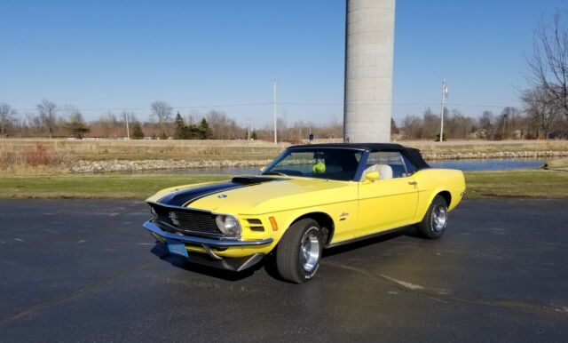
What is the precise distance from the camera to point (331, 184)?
4754 millimetres

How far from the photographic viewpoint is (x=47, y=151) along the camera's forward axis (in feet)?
81.1

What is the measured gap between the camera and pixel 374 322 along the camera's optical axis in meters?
3.34

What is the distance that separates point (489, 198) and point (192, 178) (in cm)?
1076

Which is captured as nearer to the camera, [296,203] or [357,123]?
[296,203]

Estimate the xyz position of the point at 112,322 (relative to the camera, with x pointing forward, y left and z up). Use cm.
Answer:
(339, 152, -133)

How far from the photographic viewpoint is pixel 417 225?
20.0ft

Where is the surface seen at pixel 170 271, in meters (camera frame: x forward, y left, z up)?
(4.73, 1.40, -1.23)

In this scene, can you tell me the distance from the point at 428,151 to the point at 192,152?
94.7 feet

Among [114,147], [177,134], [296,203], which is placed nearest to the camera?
[296,203]

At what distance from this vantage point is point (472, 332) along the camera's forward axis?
10.3 ft

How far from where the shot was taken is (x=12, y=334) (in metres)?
3.16

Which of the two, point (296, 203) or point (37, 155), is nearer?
point (296, 203)

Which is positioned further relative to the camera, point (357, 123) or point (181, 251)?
point (357, 123)

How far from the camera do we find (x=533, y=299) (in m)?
3.78

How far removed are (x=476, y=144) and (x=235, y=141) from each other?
3709 cm

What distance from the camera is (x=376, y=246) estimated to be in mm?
5828

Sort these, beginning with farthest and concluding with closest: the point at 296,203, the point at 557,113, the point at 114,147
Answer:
the point at 114,147, the point at 557,113, the point at 296,203

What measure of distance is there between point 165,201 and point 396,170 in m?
3.38

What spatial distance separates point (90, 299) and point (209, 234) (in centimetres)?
138

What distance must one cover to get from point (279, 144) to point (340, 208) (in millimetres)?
56466

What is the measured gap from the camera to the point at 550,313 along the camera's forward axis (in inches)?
137

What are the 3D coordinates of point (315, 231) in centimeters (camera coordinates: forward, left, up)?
(438, -36, -68)
